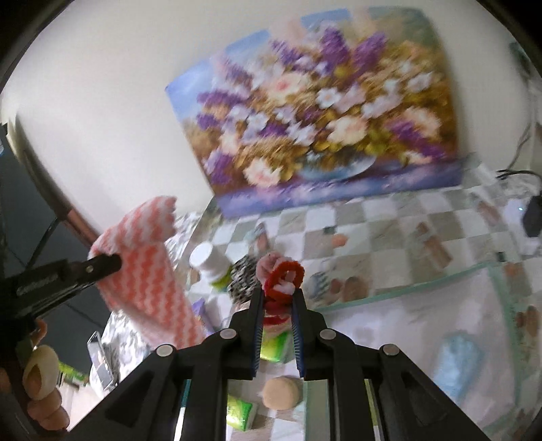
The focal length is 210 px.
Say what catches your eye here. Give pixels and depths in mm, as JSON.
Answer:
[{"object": "leopard-print scrunchie", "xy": [244, 276], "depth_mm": 335}, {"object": "red-and-white fuzzy scrunchie", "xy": [283, 276], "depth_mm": 125}, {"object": "round tan puff", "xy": [280, 393], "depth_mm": 220}]

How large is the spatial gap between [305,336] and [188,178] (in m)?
0.635

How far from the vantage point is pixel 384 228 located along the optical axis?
33.2cm

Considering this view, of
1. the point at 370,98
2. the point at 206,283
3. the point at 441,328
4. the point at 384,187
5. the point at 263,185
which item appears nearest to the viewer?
the point at 441,328

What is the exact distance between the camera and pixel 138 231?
13.5 centimetres

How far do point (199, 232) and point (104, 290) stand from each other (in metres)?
0.416

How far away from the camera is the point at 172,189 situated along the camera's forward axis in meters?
0.643

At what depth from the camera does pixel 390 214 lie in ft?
1.135

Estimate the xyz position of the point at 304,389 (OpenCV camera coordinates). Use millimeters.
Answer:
(39, 200, 222)

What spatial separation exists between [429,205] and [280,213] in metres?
0.325

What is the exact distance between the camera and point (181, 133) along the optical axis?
1.591ft

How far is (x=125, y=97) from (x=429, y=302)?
86.6 centimetres

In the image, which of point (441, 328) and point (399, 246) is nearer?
point (441, 328)

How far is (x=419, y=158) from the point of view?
0.317m

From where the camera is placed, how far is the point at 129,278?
137 mm

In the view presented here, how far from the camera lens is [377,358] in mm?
65

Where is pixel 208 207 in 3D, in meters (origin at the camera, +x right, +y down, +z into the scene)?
(-0.192, -0.093, 0.584)

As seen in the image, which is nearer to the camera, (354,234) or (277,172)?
(354,234)
